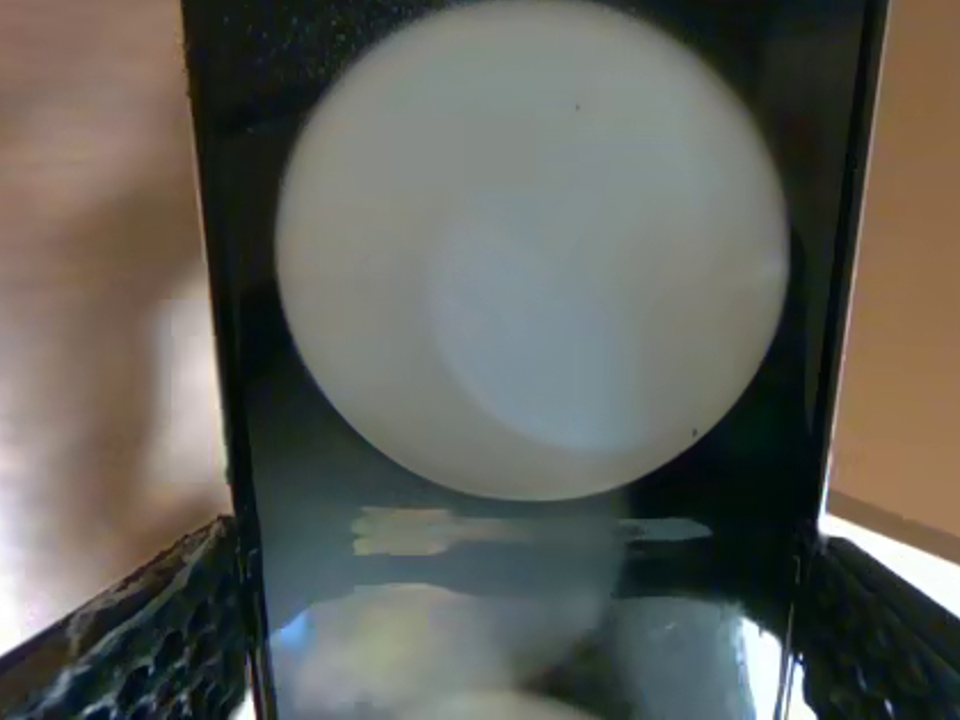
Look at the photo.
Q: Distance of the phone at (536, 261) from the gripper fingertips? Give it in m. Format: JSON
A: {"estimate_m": 0.042}
